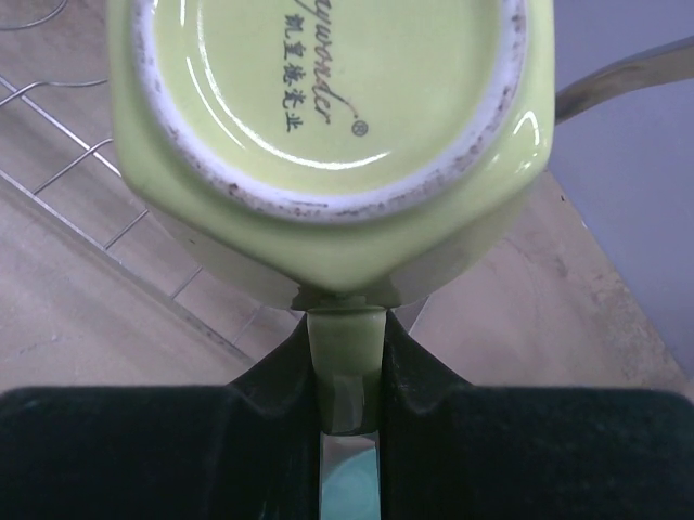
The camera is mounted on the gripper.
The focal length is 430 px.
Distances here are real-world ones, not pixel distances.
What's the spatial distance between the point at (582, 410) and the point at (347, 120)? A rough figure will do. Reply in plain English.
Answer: Around 5 centimeters.
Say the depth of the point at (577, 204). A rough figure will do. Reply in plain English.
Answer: That's 45 centimeters.
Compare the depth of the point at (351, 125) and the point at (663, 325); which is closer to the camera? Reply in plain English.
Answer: Closer: the point at (351, 125)
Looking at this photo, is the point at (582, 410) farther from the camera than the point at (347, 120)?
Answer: No.
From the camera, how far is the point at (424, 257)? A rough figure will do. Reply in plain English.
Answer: Depth: 8 centimeters.
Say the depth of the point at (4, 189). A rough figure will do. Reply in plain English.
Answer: 23 centimeters or so.
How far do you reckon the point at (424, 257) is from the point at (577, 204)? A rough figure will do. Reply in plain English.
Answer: Estimated: 45 centimeters.
